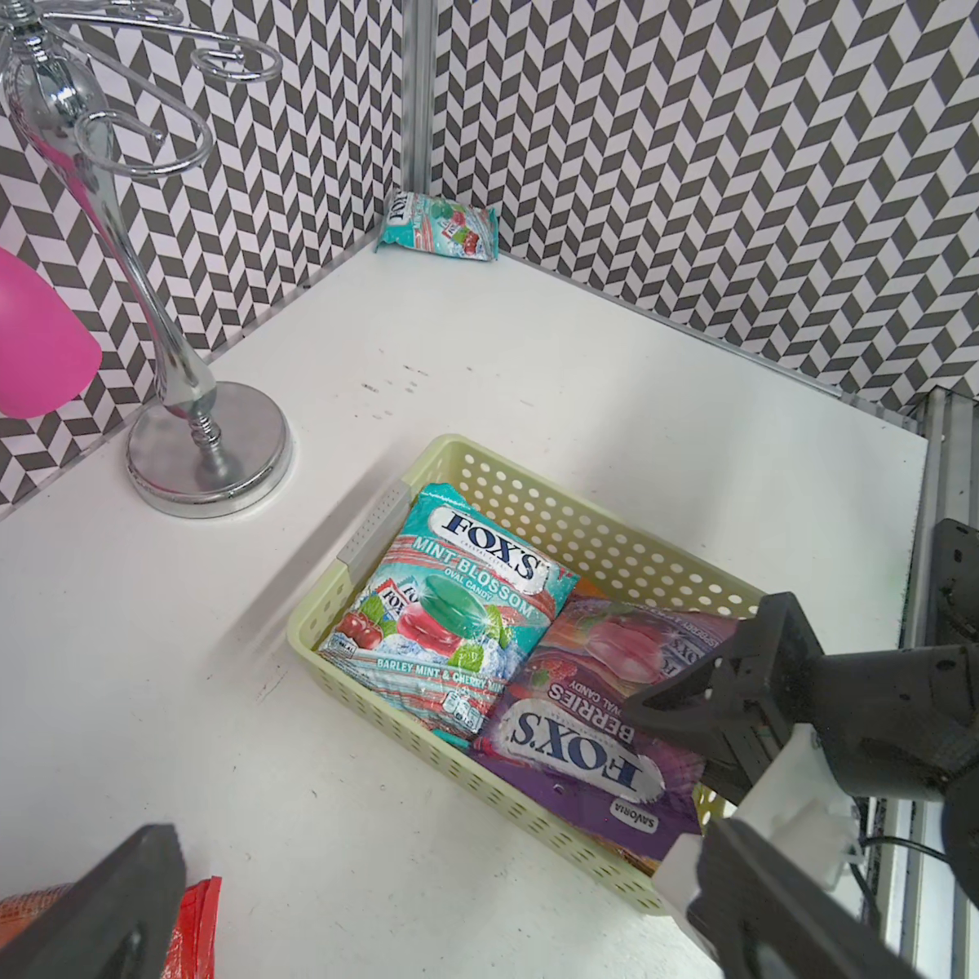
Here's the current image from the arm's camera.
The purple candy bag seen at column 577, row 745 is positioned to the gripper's right.
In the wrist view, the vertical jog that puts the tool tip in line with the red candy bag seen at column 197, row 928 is 23 centimetres down.
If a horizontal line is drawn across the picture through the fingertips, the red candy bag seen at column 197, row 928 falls below it.
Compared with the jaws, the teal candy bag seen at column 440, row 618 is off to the right.
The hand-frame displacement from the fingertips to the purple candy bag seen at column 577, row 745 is 10 centimetres right, 17 centimetres down and 17 centimetres forward.
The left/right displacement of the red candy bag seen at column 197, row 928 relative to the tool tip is 12 centimetres left.
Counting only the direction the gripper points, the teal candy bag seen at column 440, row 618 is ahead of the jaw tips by 24 centimetres.
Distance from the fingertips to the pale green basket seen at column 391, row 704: 26 centimetres.
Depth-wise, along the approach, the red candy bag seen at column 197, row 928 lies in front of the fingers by 11 centimetres.
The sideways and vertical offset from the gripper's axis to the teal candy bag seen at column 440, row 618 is 2 centimetres right and 13 centimetres down.
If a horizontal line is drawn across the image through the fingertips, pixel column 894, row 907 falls below it.
